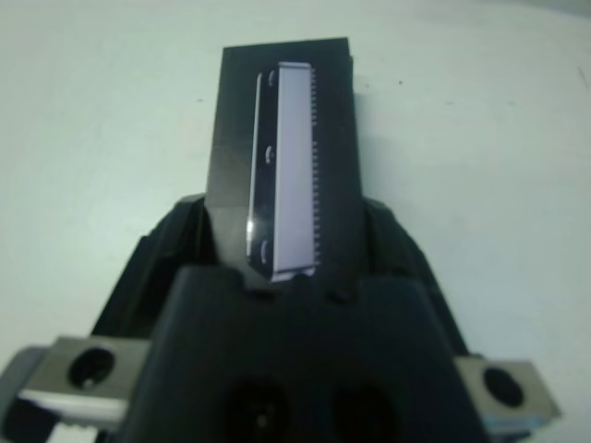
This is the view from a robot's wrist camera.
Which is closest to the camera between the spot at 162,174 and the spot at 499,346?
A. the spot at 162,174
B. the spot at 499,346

B

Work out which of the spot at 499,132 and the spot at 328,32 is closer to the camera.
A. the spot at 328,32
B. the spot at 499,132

B

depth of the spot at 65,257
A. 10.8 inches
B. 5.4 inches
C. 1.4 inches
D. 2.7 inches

B

